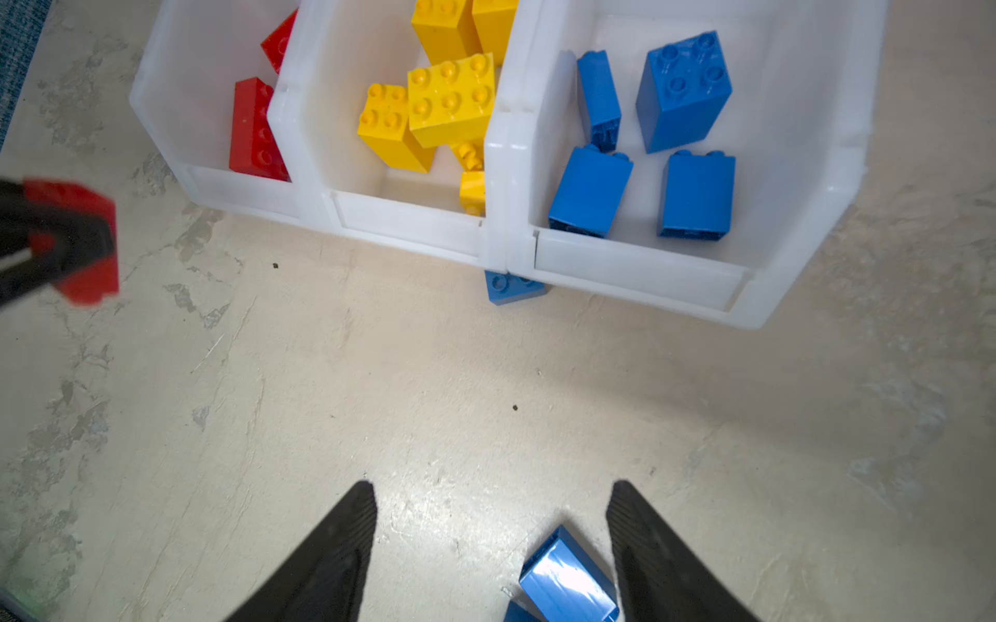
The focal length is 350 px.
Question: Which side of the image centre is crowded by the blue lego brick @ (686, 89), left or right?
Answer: right

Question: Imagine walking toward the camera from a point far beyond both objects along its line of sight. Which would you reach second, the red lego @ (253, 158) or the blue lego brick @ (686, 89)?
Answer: the blue lego brick

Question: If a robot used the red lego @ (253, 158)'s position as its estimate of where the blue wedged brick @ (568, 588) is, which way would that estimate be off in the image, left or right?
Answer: left

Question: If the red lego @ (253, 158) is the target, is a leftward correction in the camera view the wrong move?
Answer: no

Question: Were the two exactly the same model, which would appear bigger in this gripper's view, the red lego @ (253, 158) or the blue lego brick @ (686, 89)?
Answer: the blue lego brick

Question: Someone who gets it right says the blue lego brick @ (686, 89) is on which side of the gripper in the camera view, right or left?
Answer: right

